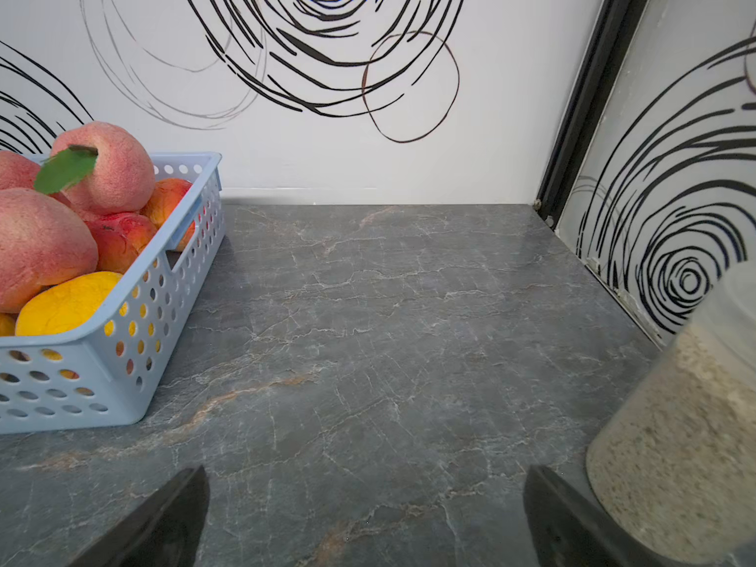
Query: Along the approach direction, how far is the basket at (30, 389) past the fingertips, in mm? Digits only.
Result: 72
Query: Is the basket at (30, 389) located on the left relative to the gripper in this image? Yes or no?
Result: yes
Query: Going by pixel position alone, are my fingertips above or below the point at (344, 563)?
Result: above
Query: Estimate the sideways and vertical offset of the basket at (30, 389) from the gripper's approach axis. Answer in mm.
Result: left 180 / down 34
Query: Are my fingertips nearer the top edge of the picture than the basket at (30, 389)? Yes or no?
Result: no
